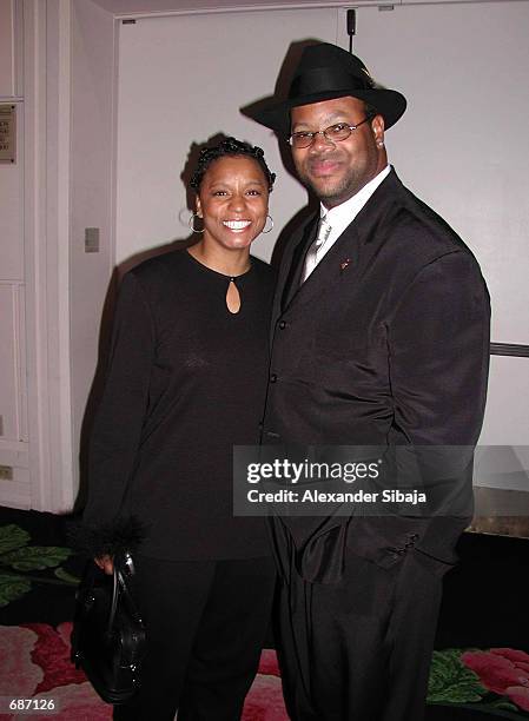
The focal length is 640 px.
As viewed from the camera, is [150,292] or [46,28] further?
[46,28]

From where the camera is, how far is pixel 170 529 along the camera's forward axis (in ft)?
4.41

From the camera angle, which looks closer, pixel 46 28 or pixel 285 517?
pixel 285 517

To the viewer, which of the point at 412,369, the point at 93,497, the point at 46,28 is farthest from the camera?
the point at 46,28

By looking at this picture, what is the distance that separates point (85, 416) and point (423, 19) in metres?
2.23

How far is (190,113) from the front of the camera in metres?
2.87

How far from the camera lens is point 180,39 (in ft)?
9.26

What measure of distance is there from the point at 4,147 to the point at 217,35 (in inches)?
40.9

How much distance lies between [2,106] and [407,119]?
1.71 metres

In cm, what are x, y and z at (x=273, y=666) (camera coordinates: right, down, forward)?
(3, 95, 200)

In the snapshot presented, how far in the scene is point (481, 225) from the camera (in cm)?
275

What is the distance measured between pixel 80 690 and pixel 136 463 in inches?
35.1

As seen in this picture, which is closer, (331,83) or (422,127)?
(331,83)

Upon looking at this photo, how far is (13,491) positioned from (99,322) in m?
0.90

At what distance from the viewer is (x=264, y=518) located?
1.41 meters

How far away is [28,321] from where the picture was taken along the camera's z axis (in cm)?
283

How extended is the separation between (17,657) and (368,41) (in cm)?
262

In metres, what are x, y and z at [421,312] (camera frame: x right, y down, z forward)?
(0.28, -0.08, 1.14)

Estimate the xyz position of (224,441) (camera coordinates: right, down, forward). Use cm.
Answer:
(-8, 17, 135)

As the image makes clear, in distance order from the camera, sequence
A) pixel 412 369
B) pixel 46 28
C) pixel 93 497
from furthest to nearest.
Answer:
pixel 46 28 > pixel 93 497 > pixel 412 369

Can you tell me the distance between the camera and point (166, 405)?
4.41ft

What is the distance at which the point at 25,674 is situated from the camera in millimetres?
1885

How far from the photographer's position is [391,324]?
1.18 metres
